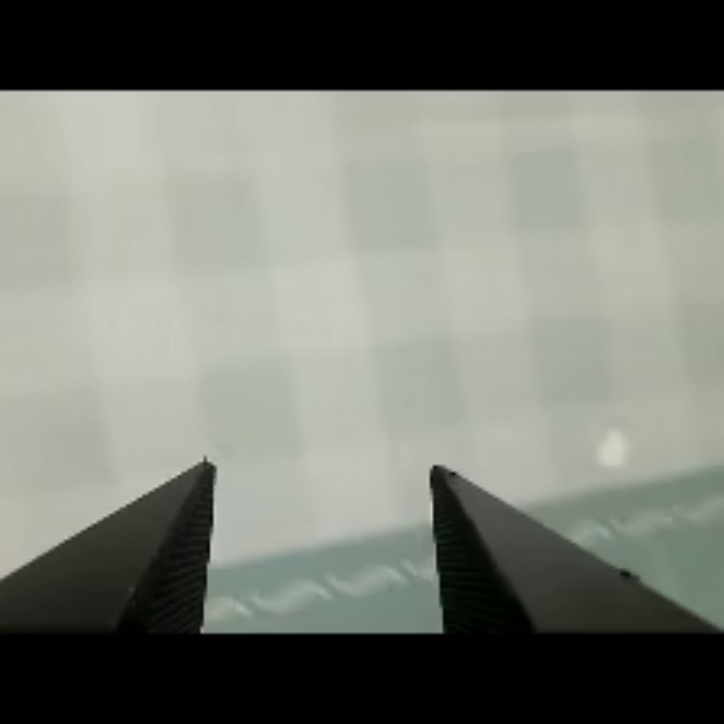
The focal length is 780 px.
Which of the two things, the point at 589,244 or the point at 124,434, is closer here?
the point at 124,434

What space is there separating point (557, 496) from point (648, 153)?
6.65 inches

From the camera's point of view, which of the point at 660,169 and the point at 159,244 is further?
the point at 660,169

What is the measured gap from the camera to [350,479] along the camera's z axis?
0.33 metres

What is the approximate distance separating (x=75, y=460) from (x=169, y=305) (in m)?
0.07

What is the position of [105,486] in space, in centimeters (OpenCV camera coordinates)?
(-9.2, 4.5, 30.9)

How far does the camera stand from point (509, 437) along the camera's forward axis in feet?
1.15

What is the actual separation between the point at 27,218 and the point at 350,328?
137 mm

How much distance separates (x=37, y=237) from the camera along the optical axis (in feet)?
1.00

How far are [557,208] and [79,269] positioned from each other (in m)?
0.21

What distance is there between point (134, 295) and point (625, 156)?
23.6 centimetres

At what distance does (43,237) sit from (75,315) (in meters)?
0.03

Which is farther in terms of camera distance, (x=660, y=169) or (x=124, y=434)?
(x=660, y=169)

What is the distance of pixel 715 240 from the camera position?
1.241 feet

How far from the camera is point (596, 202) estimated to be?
363 millimetres

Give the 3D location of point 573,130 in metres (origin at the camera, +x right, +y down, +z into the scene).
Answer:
(0.110, -0.114, 0.361)

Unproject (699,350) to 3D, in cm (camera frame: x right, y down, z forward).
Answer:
(17.5, -1.2, 37.4)

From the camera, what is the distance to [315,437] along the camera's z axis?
329 millimetres

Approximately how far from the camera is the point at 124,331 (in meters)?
0.31

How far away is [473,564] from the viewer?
3.76 inches

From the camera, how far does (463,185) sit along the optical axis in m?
0.35
